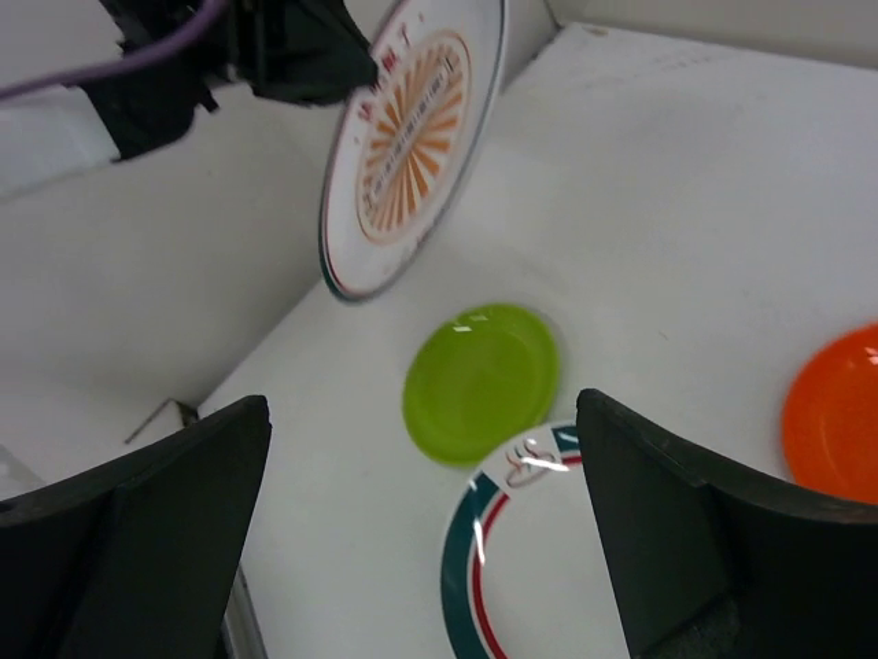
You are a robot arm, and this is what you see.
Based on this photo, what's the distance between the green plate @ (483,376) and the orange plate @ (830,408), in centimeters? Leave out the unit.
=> 25.0
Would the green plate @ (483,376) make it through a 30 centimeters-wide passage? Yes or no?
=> yes
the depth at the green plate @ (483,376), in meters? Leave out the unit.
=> 0.475
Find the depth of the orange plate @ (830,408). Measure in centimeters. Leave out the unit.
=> 32.3
